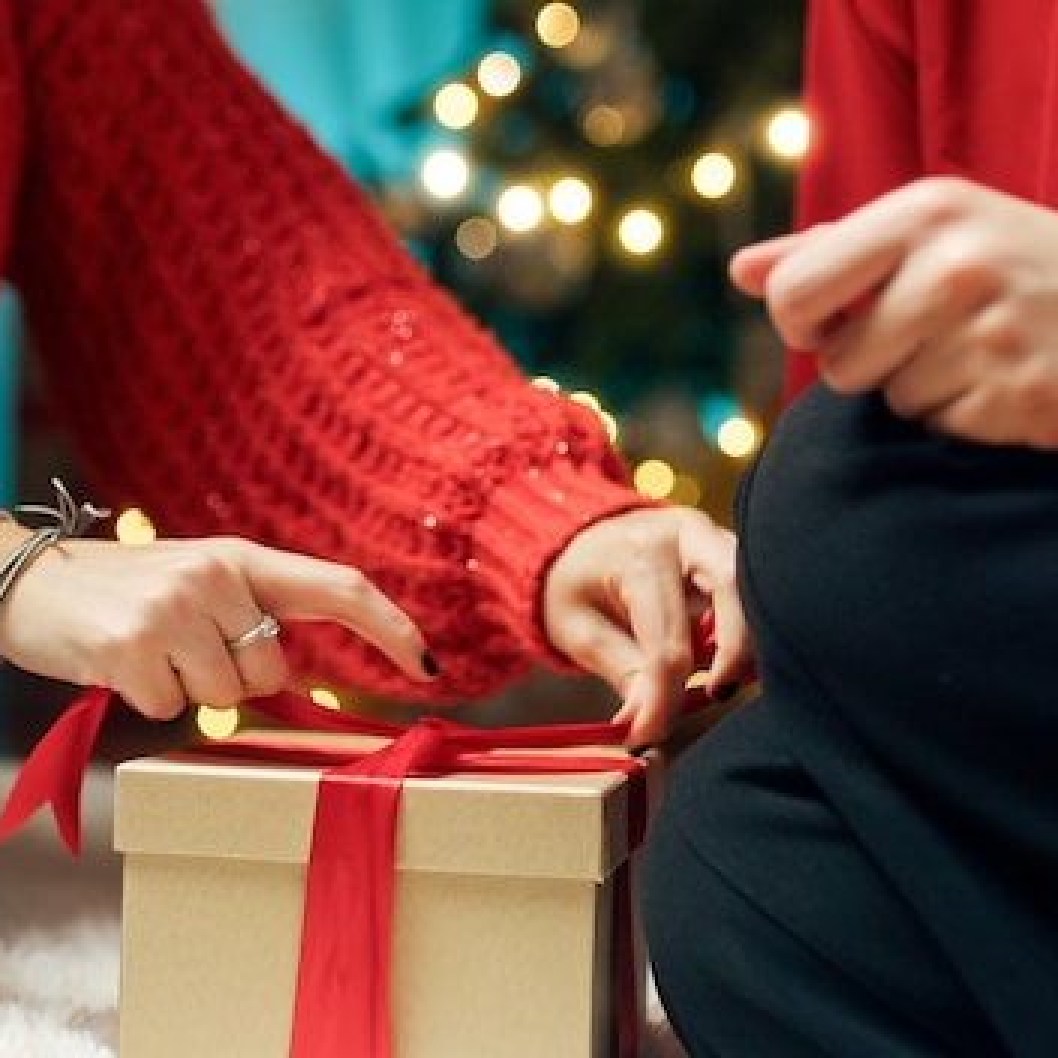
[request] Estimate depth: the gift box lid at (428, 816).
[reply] 98.6 centimeters
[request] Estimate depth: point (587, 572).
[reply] 115.6 centimeters
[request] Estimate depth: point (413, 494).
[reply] 123.6 centimeters
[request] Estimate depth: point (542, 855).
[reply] 97.6 centimeters
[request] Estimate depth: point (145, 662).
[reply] 107.8 centimeters
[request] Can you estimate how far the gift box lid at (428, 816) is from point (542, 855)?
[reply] 4.1 centimeters
